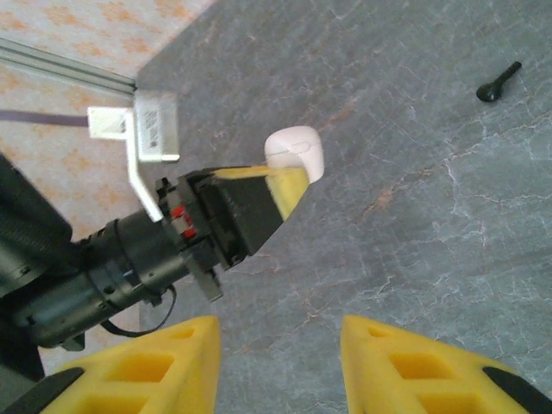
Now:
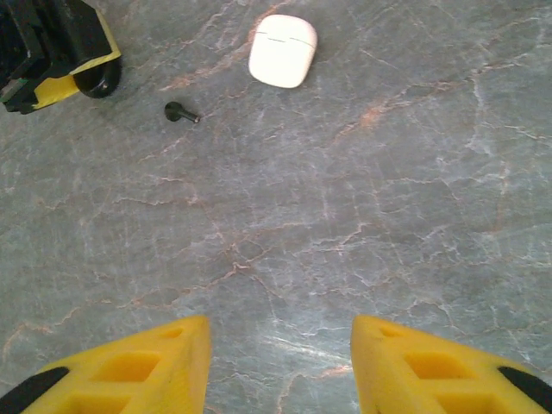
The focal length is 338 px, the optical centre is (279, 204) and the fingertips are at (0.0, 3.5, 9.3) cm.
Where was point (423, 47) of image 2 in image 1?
[409, 147]
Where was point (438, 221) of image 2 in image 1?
[442, 270]
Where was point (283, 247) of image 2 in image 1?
[339, 299]
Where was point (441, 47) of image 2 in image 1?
[421, 146]
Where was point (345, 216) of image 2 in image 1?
[377, 271]
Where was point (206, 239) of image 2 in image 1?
[288, 296]
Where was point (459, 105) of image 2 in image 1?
[440, 184]
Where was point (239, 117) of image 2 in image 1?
[300, 208]
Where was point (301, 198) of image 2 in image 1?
[346, 261]
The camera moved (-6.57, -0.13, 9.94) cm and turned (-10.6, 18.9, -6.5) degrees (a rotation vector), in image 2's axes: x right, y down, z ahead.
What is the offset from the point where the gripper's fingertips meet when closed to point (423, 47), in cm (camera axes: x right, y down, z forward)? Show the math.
Same point in image 1: (409, 147)
Lens distortion: small
With the camera's turn undone = (409, 147) rotated by (10.6, -18.9, 6.5) degrees = (303, 95)
Parallax in x = 303 − 423 = -120 px
Pixels from centre = 303 − 279 = 24 px
Depth = (focal length × move right − pixels from centre × move ahead) / parallax = (338 × (-6.57) − 24 × 9.94) / (-120) = (-2220.66 − 238.56) / (-120) = -2459.22 / (-120) = 20.5 cm
Right of the camera = (x − centre x) × depth / focal length = (423 − 279) × 20.5 / 338 = 8.7 cm
Down from the camera = (y − centre y) × depth / focal length = (47 − 204) × 20.5 / 338 = -9.5 cm
Offset = (right, down, depth) − fingertips = (8.7, -9.5, 20.5) − (0.0, 3.5, 9.3) = (8.7, -13.0, 11.2) cm
Between the fingers? no
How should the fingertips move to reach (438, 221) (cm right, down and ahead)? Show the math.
Same point in image 1: (442, 270)
Lens distortion: small
With the camera's turn undone = (442, 270) rotated by (10.6, -18.9, 6.5) degrees = (314, 213)
Parallax in x = 314 − 438 = -124 px
Pixels from centre = 314 − 279 = 35 px
Depth = (focal length × move right − pixels from centre × move ahead) / parallax = (338 × (-6.57) − 35 × 9.94) / (-124) = (-2220.66 − 347.9) / (-124) = -2568.56 / (-124) = 20.7 cm
Right of the camera = (x − centre x) × depth / focal length = (438 − 279) × 20.7 / 338 = 9.7 cm
Down from the camera = (y − centre y) × depth / focal length = (221 − 204) × 20.7 / 338 = 1.0 cm
Offset = (right, down, depth) − fingertips = (9.7, 1.0, 20.7) − (0.0, 3.5, 9.3) = (9.7, -2.5, 11.4) cm
Between the fingers? no
